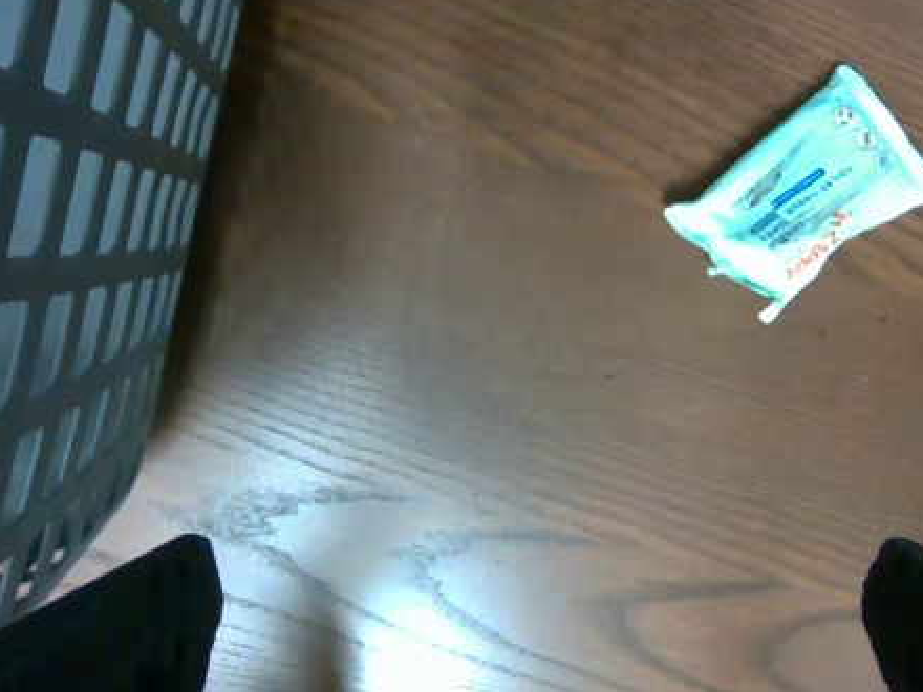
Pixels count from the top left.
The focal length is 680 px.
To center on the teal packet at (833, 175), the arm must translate right.
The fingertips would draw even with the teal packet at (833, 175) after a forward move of 0.271 m.
